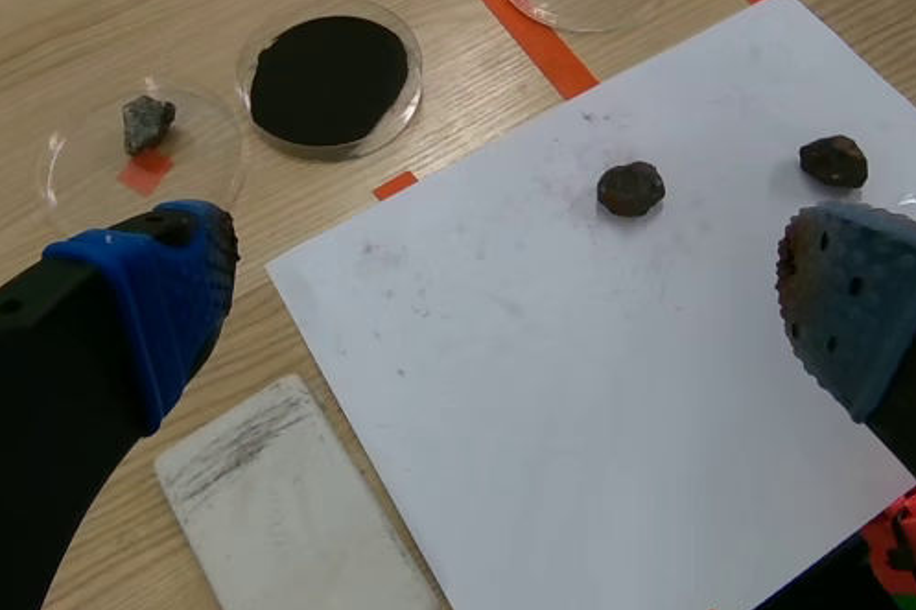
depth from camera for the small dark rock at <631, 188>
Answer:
The depth is 12.3 inches.
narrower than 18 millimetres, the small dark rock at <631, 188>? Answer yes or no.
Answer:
no
